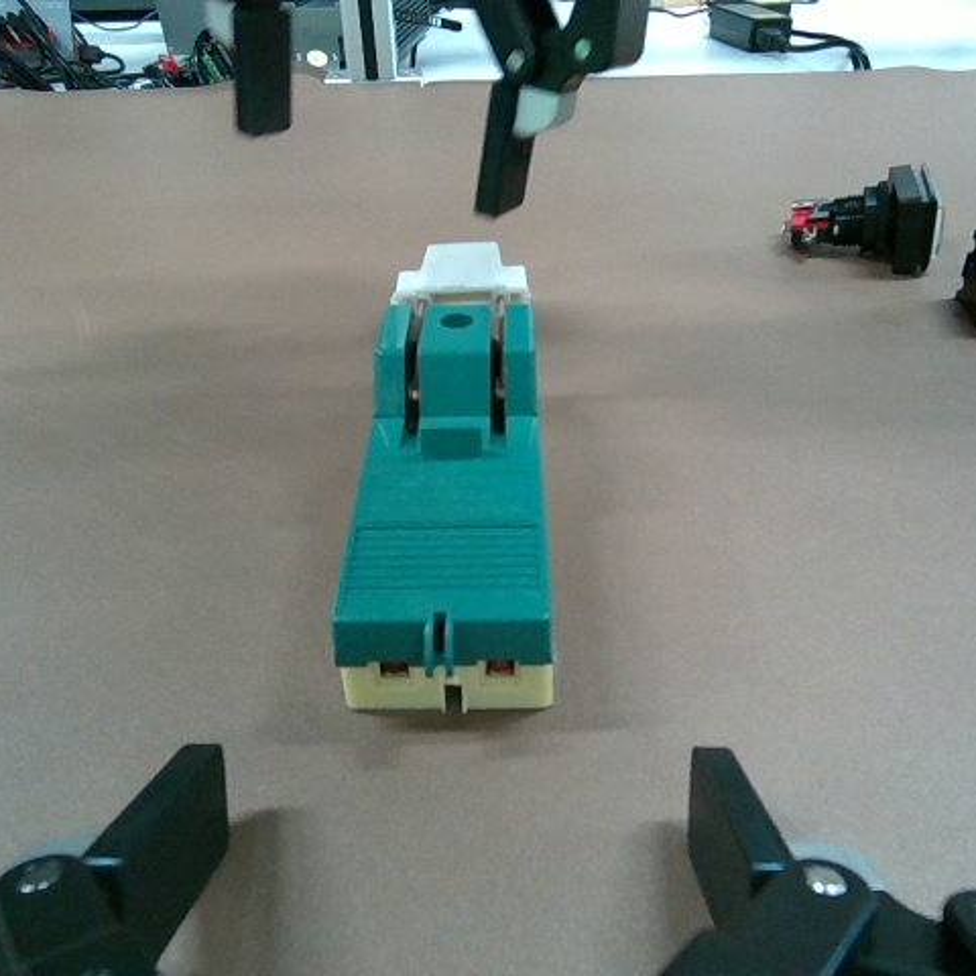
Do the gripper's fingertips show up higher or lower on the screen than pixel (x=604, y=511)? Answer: lower
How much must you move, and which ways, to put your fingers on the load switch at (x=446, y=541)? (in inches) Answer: 0.1 to the left, 2.1 up, 0.2 forward
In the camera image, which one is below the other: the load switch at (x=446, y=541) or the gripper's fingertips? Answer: the gripper's fingertips
